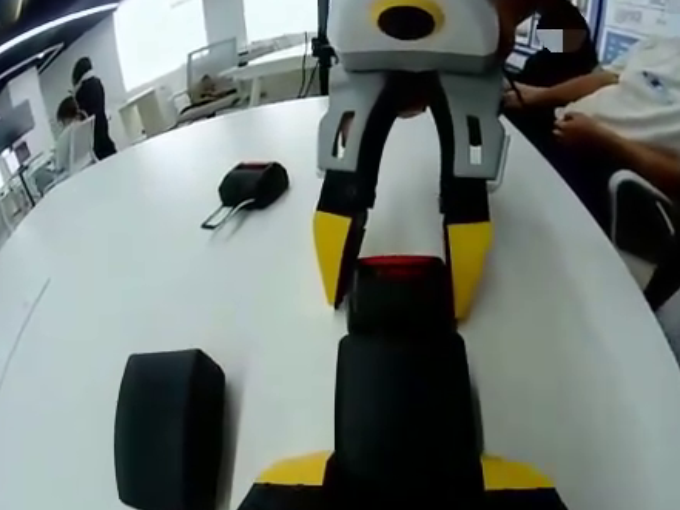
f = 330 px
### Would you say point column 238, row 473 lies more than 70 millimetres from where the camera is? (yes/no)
Yes.

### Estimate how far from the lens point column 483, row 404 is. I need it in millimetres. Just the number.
120

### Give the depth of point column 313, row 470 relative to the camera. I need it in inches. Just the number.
3.3

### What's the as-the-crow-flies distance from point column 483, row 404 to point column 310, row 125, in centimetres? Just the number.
40.7

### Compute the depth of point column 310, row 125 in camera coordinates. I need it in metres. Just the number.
0.428

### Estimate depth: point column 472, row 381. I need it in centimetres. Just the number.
13.0

